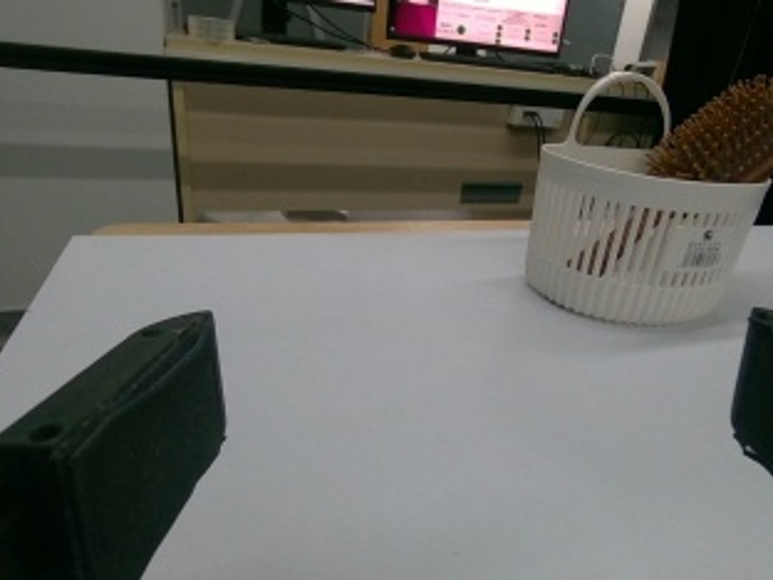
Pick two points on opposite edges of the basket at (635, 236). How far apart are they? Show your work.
Actual size ≈ 14.4 cm
Edge pixels: (541, 165), (740, 248)
Size in the image = √((740 - 541)² + (248 - 165)²) = 216 px
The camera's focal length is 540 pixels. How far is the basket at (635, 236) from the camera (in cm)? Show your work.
Distance from the camera = focal length × actual size / size in the image = 540 × 14.4 / 216 = 36.0 cm
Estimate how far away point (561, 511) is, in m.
0.21
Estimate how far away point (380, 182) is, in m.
1.57
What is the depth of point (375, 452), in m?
0.23
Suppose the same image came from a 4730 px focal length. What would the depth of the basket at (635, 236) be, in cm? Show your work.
Distance from the camera = focal length × actual size / size in the image = 4730 × 14.4 / 216 = 315.3 cm
